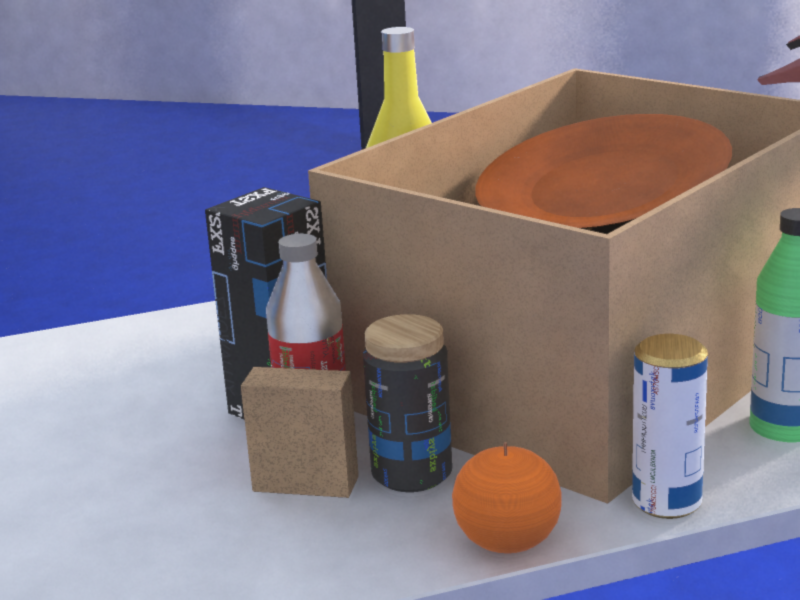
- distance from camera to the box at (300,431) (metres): 1.088
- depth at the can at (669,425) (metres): 1.016
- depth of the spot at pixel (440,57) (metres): 4.594
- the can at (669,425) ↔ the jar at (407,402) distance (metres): 0.199
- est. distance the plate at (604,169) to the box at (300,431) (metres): 0.407
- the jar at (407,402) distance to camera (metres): 1.068
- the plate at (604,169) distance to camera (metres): 1.294
